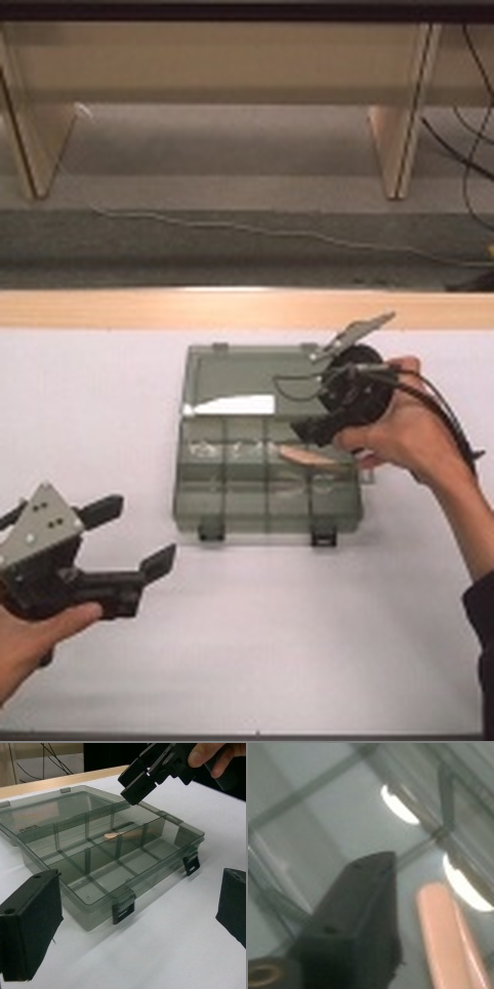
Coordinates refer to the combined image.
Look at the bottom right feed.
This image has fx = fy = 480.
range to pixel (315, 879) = 18.5 cm
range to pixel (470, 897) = 17.1 cm
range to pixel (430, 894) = 16.4 cm
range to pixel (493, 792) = 16.6 cm
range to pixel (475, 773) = 18.8 cm
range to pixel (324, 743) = 20.4 cm
